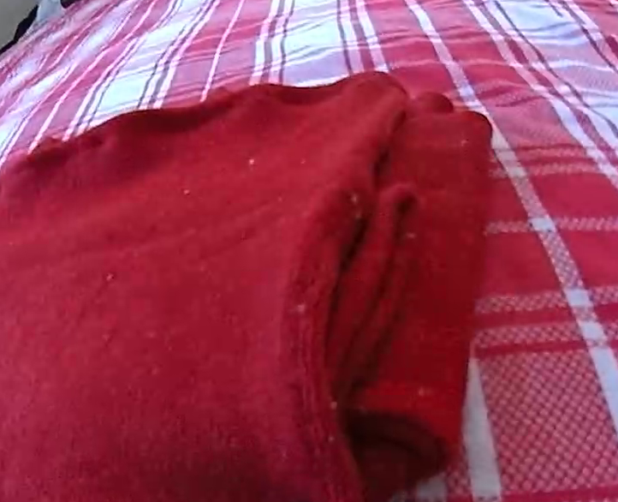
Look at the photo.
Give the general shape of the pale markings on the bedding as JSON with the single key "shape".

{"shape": "stripes"}

Is it more than 60 centimetres from the camera to the spot at pixel (278,136)? True or false?

false

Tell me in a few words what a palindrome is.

A word reading the same backwards

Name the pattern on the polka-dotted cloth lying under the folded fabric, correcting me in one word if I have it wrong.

Plaid

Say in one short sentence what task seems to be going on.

Someone or something seems to be folding or handling a piece of cloth on a bed.

